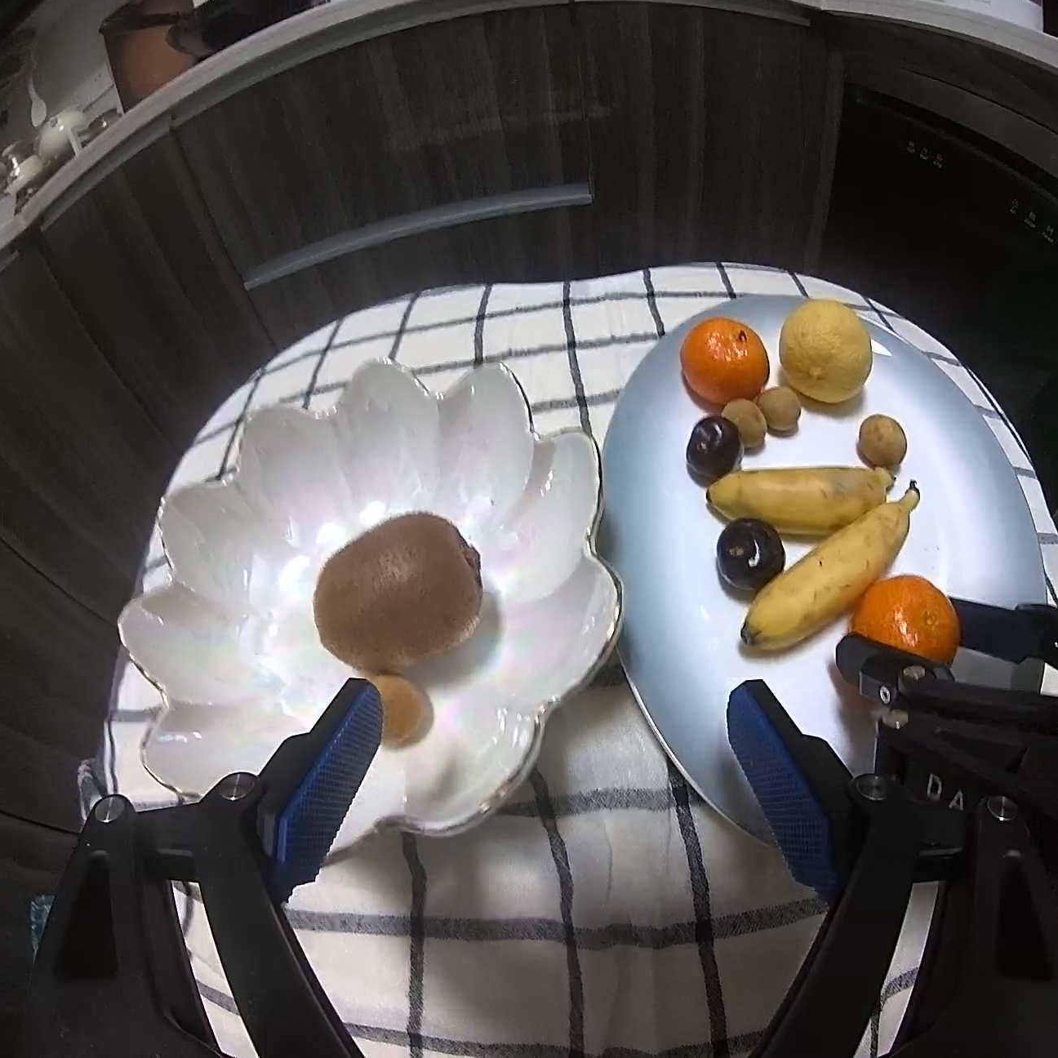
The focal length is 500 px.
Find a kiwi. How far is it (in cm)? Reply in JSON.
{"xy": [397, 597], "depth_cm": 15.6}
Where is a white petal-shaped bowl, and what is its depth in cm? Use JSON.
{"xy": [234, 584], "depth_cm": 19.4}
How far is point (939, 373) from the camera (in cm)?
22.5
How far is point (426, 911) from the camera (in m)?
0.143
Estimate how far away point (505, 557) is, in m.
0.208
